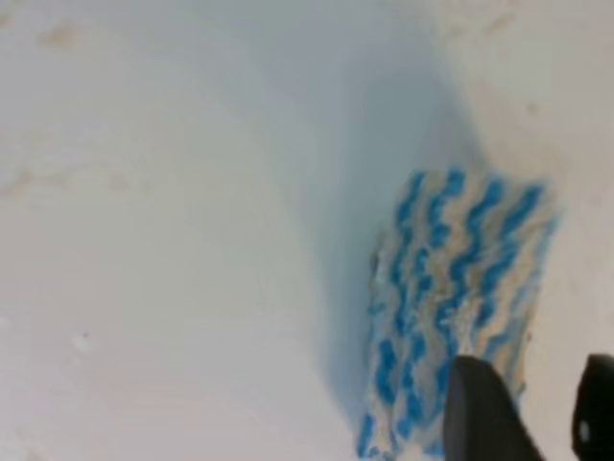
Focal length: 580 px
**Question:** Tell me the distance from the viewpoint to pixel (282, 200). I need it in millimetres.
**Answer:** 273

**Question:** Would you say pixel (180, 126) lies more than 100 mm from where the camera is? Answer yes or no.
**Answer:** Yes

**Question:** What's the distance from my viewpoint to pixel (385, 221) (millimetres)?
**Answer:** 269

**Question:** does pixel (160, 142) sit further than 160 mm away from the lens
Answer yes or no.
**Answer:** Yes

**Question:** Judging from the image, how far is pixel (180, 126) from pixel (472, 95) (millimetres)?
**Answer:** 137

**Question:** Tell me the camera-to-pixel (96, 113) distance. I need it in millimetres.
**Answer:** 281

